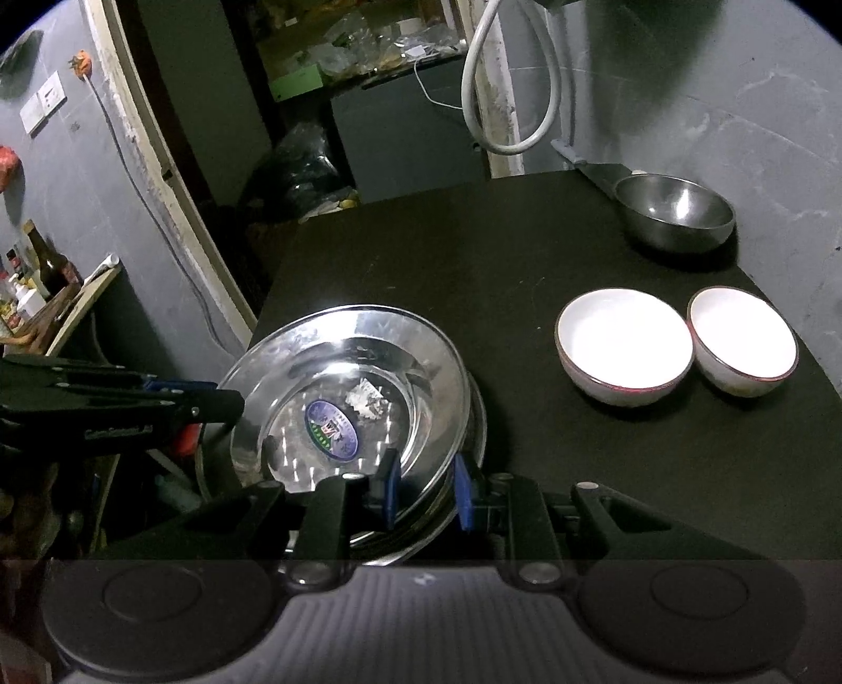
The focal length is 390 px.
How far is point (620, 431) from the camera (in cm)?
21.1
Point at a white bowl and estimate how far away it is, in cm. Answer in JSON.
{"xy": [624, 345], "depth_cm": 21.8}
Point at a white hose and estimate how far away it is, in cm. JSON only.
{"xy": [510, 148], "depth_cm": 60.2}
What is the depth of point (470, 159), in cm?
106.0
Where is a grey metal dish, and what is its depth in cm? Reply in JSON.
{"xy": [317, 362], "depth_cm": 23.4}
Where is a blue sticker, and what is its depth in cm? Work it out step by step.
Location: (331, 431)
Edge pixels: (316, 445), (347, 416)
Apparent size = sqrt((347 - 316)^2 + (445 - 416)^2) = 42 px
Physical size: about 2.3 cm
Depth = focal length * physical size / apparent size = 390 * 2.3 / 42 = 21.4 cm
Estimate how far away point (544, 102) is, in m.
0.602
